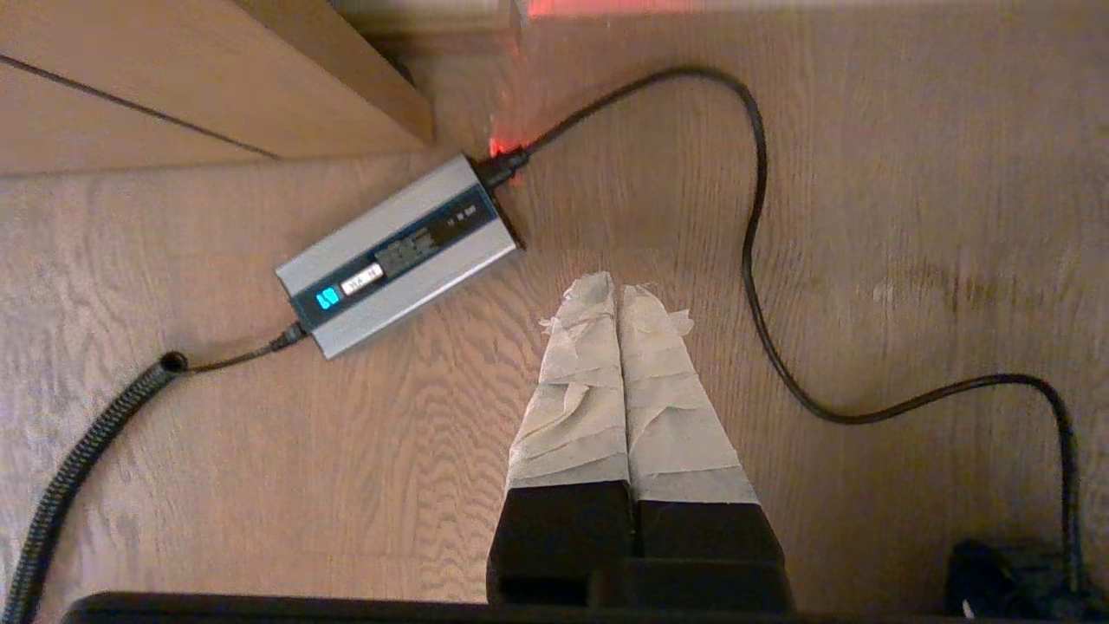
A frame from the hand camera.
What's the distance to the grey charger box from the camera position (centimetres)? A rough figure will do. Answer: 54 centimetres.
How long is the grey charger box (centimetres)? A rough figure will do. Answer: 22 centimetres.
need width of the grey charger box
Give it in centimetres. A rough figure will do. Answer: 10 centimetres.
